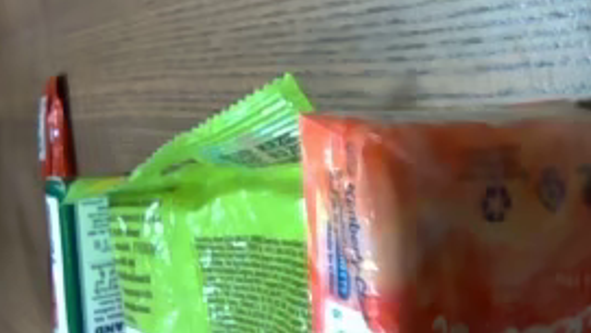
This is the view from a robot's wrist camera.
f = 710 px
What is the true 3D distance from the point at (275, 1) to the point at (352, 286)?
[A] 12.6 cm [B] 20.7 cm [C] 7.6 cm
A
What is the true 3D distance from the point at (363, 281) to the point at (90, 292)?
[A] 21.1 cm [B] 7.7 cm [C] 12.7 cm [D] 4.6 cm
A
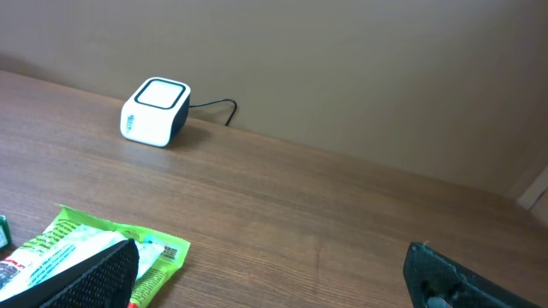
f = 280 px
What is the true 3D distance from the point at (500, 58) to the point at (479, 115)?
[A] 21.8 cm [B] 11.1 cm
B
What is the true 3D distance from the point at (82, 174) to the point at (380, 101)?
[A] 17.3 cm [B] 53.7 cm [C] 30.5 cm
B
